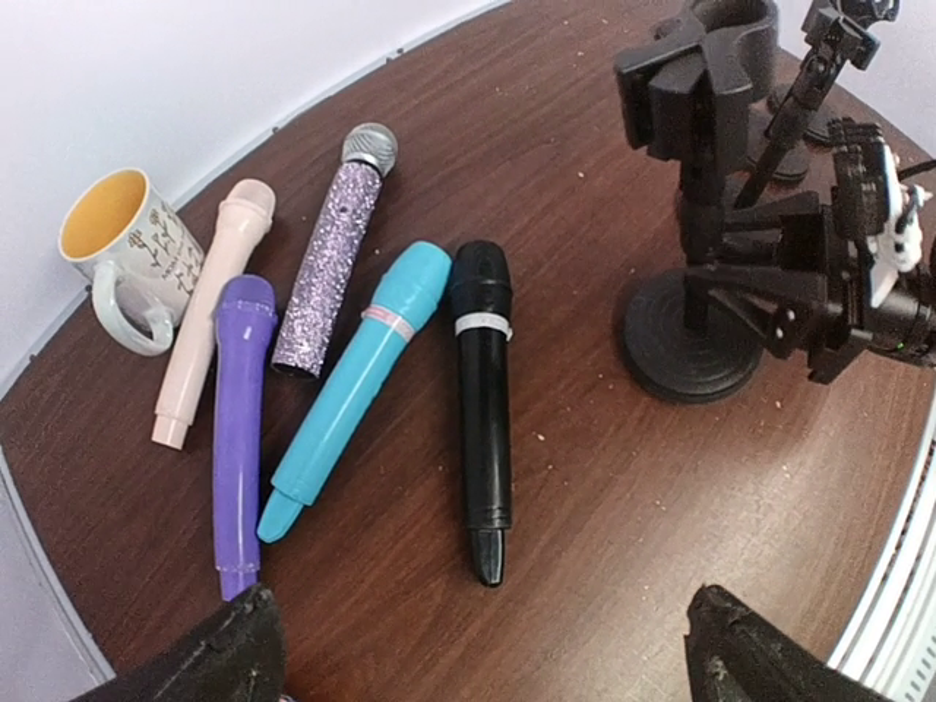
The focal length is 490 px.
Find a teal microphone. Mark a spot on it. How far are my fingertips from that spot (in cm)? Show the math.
Where the fingertips would meet: pixel (486, 621), depth ≈ 9.3 cm
Teal microphone: pixel (411, 288), depth ≈ 33.4 cm
Ahead = object depth - fingertip depth = 33.4 - 9.3 = 24.1 cm
Right of the fingertips ≈ -4.9 cm
Down from the fingertips ≈ -10.6 cm
Distance = √(ahead² + right² + down²) = √(24.1² + (-4.9)² + (-10.6)²) = 26.8 cm
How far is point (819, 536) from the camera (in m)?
0.299
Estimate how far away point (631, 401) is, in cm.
34.3
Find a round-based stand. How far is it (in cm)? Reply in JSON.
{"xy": [683, 366], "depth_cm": 33.1}
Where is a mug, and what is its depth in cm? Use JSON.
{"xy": [122, 237], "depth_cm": 26.5}
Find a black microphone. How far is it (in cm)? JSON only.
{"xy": [478, 285], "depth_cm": 33.4}
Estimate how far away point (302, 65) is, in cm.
45.8
